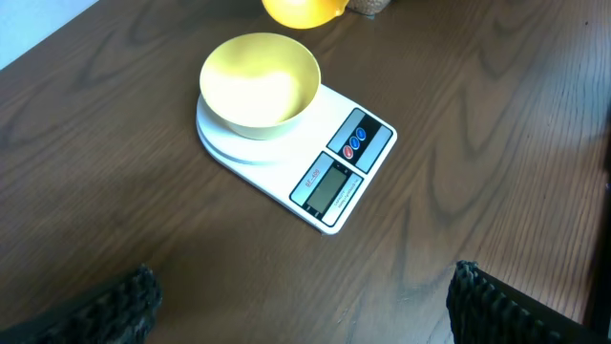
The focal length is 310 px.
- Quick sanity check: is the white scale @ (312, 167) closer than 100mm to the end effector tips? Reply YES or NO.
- NO
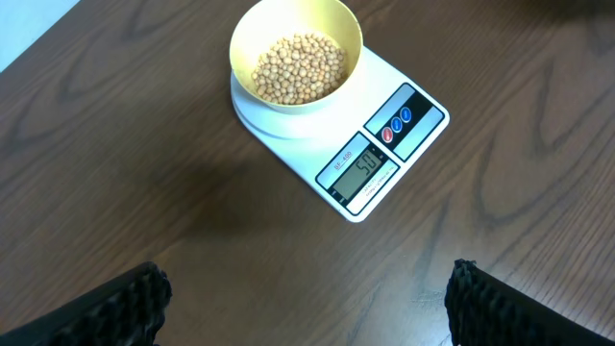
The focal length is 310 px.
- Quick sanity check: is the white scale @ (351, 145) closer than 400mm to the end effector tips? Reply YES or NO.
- YES
